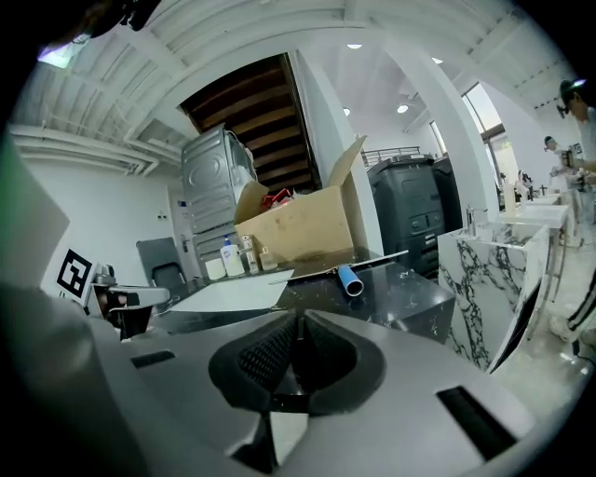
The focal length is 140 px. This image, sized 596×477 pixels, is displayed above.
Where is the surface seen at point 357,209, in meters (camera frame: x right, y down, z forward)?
(0.371, -0.197, 0.858)

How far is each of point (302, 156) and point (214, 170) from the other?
1.57 m

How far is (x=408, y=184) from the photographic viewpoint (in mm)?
851

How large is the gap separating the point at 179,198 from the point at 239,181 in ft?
7.51

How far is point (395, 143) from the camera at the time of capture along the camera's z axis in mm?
2282

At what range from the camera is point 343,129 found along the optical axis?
78.0 cm

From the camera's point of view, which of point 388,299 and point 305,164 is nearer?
point 388,299

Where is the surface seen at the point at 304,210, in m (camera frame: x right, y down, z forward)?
(0.024, -0.131, 0.609)

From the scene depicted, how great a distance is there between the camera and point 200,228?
1.01 metres

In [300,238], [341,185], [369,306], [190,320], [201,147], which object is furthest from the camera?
[201,147]

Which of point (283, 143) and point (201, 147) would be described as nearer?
point (201, 147)

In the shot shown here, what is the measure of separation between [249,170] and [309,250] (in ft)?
3.53

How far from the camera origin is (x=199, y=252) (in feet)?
3.39

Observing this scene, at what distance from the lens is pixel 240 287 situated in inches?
17.82

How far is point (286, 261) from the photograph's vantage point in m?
0.69

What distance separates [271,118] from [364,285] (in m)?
2.15

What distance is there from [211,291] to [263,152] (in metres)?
2.17

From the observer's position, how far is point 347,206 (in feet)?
3.17

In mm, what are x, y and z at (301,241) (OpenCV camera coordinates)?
(8, 9, 653)

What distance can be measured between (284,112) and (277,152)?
2.030 ft

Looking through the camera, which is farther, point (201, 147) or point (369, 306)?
point (201, 147)

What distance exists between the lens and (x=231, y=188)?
0.95 m

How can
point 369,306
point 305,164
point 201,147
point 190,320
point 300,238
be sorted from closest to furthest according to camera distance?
point 369,306, point 190,320, point 300,238, point 201,147, point 305,164
